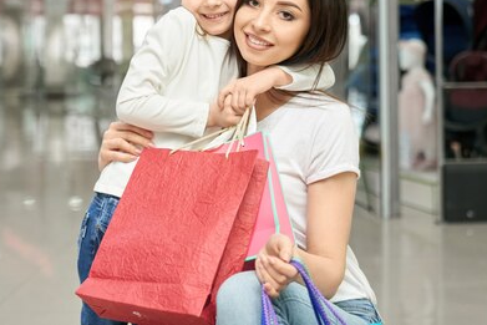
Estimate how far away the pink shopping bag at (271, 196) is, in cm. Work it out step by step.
Endpoints: (219, 146), (254, 260)
Real span ≈ 18.3 cm
Apparent span = √((254 − 219)² + (260 − 146)²) = 119 px
Focal length ≈ 990 px
Depth = focal length × real span ÷ apparent span = 990 × 18.3 ÷ 119 = 152.2 cm
